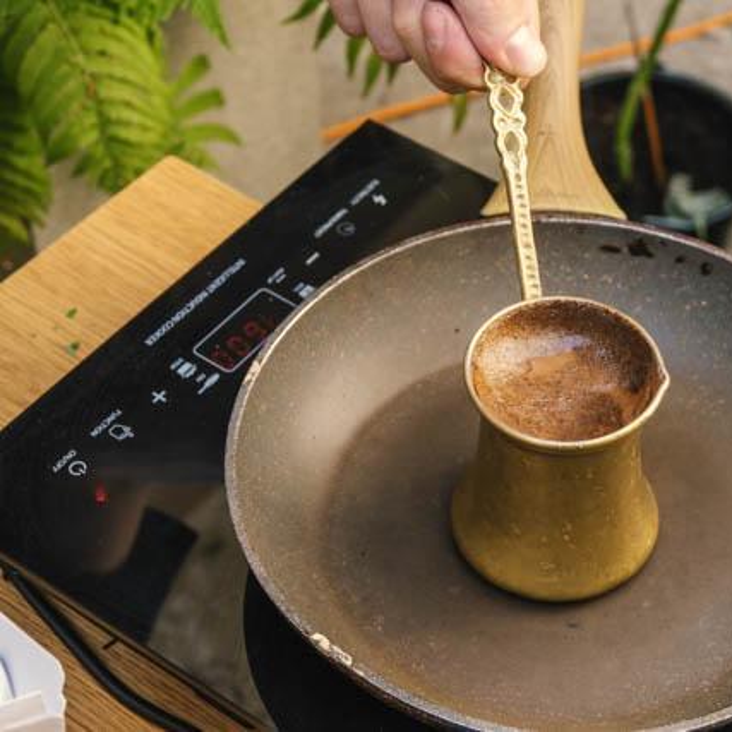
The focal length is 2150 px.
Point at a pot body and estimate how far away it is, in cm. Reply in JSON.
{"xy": [554, 515], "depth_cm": 83.2}
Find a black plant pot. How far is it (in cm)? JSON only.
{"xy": [686, 148], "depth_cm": 148.2}
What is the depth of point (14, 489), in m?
0.914
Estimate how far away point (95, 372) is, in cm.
94.5
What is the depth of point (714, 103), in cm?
148.0
